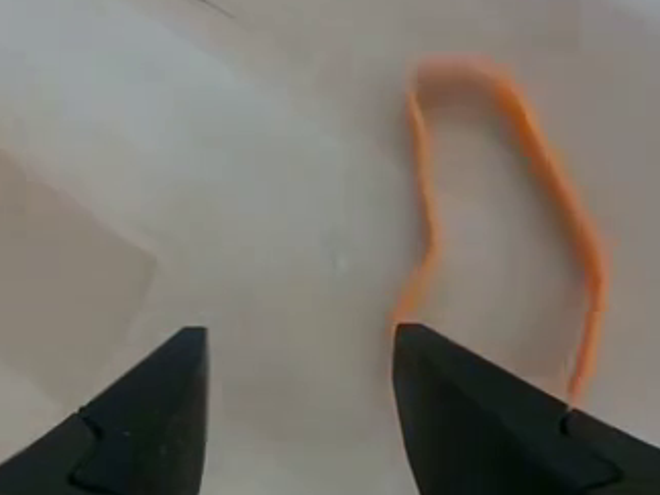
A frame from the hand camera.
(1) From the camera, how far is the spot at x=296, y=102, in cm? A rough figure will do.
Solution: 14 centimetres
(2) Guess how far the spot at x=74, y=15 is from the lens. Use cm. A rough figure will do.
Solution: 14 centimetres
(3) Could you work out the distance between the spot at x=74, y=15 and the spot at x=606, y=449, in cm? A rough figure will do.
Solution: 13 centimetres
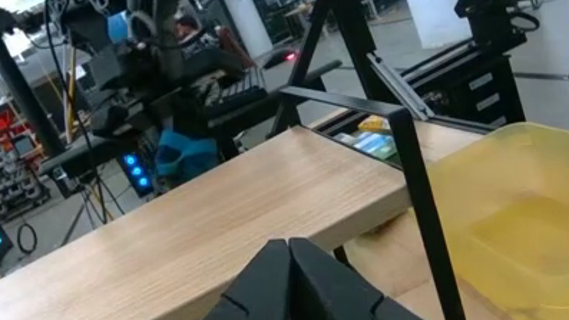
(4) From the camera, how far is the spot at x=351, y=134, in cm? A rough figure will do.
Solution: 76 centimetres
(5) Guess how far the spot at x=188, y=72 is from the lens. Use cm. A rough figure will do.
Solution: 49 centimetres
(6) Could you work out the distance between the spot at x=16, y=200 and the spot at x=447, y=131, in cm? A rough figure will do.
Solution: 429 centimetres
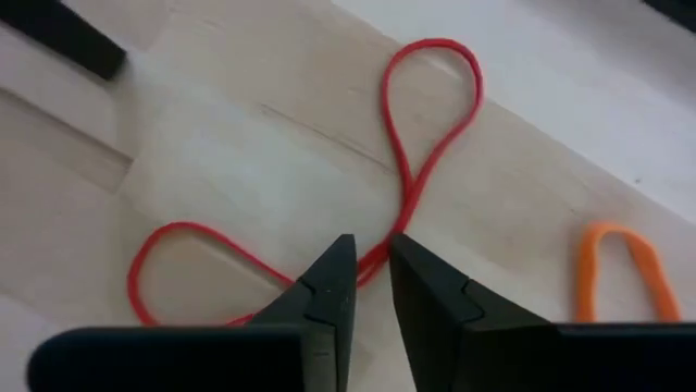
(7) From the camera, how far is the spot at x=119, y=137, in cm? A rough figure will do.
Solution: 11 centimetres
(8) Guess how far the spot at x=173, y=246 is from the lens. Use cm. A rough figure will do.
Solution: 11 centimetres
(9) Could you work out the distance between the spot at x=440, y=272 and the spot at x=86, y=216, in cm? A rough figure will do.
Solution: 11 centimetres
